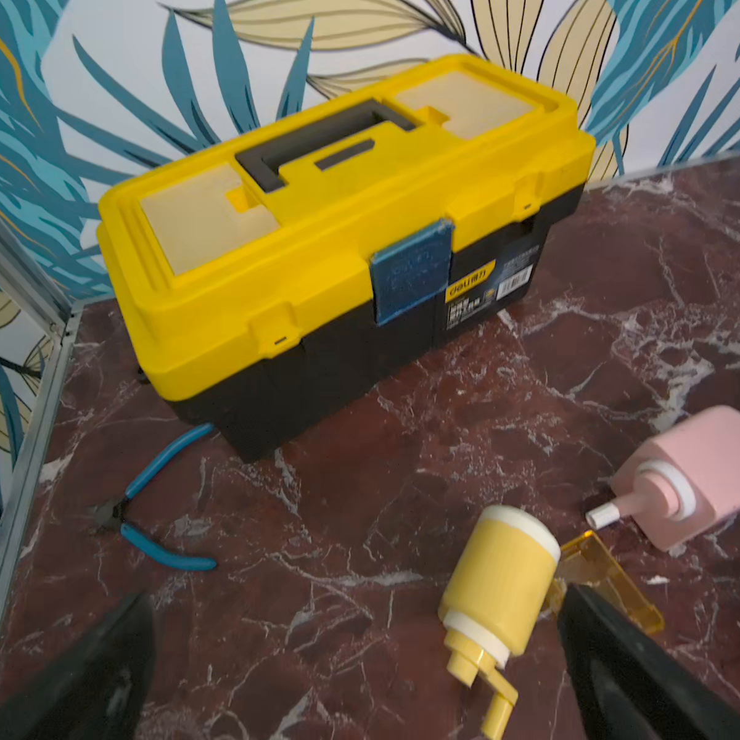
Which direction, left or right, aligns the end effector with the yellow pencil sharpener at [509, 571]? Right.
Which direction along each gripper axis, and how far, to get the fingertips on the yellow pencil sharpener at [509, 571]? 3.2in right / 4.1in down / 3.5in forward.
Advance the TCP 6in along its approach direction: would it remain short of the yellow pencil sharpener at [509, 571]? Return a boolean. False
